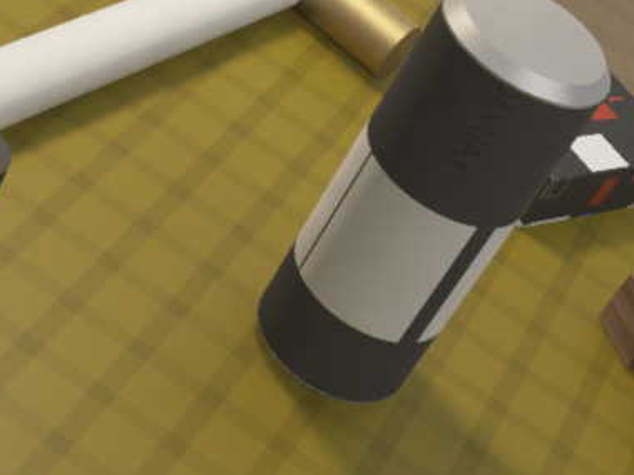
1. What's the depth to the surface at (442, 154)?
492 millimetres
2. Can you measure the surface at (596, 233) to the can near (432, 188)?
211 millimetres
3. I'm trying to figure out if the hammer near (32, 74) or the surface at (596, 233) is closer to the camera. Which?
the hammer near (32, 74)
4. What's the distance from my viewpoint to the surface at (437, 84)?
487 millimetres
